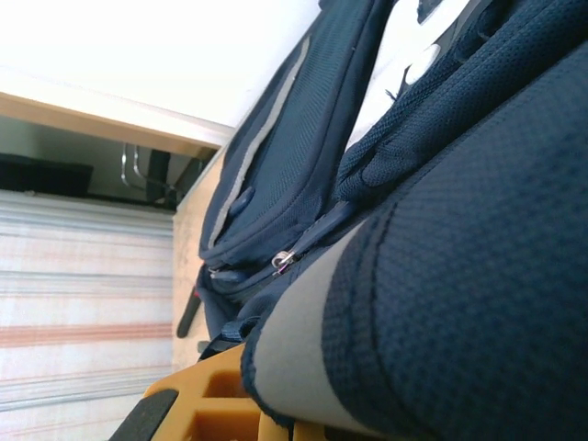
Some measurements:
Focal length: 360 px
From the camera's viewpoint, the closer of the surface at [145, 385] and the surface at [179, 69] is the surface at [179, 69].
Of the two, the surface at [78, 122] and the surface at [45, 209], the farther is the surface at [45, 209].
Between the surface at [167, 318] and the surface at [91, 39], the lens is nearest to the surface at [91, 39].
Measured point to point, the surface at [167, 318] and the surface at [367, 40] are 68.5 cm apart.
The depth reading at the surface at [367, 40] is 31.7 cm.
